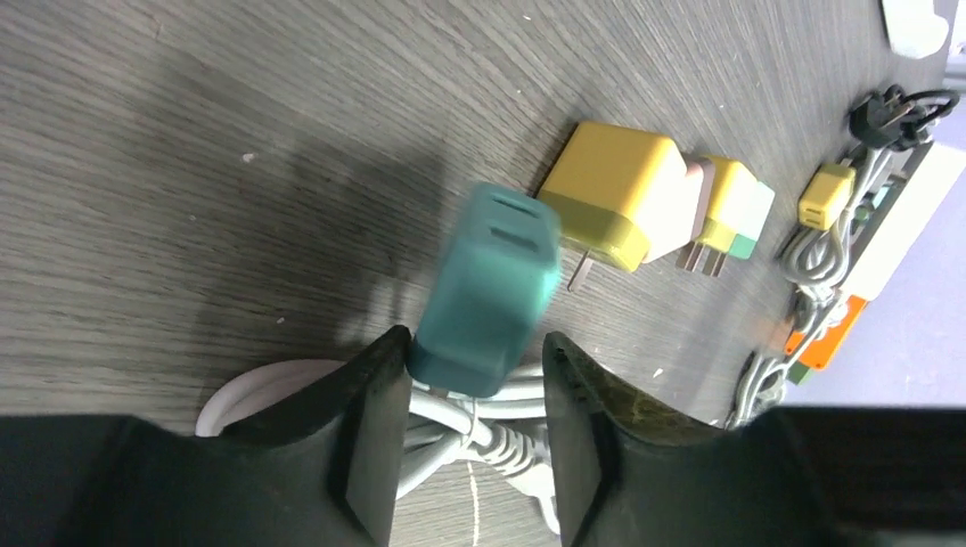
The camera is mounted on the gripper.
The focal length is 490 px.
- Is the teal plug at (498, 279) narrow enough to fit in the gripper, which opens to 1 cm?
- No.
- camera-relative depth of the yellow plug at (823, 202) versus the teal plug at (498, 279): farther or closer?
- Farther.
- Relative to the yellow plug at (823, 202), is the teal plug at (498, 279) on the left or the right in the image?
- Left.
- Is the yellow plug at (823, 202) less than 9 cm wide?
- Yes.
